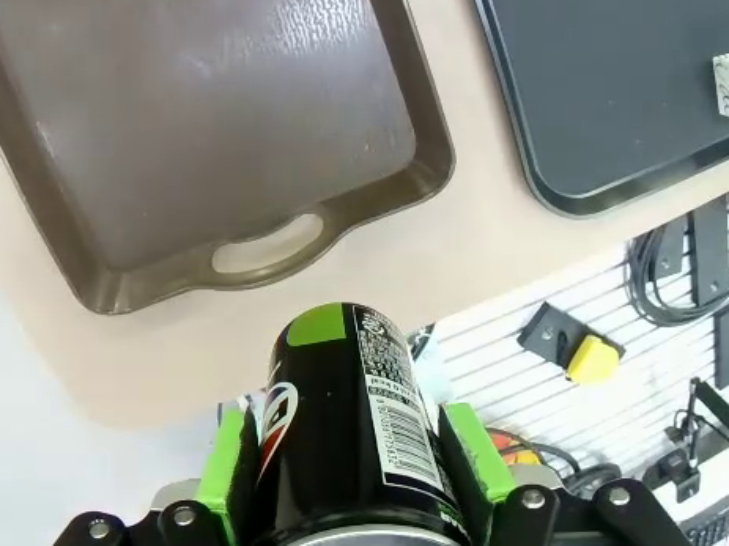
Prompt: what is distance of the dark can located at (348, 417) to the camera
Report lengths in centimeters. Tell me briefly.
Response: The dark can located at (348, 417) lies at roughly 12.8 cm from the camera.

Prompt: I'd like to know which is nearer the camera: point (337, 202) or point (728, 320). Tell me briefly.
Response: In the depth comparison of point (337, 202) and point (728, 320), the closer one is point (337, 202).

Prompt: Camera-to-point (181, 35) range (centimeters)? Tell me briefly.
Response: The camera is separated from point (181, 35) by 33.5 cm.

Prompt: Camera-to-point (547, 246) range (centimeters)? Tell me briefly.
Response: From the viewpoint of this photo, point (547, 246) is 44.6 cm away.

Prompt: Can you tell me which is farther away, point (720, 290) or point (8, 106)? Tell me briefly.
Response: When point (720, 290) and point (8, 106) are compared by camera distance, the farther is point (720, 290).

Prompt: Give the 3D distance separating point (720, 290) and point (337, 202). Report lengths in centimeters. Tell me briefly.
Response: The estimated distance from point (337, 202) to point (720, 290) is 58.8 cm.

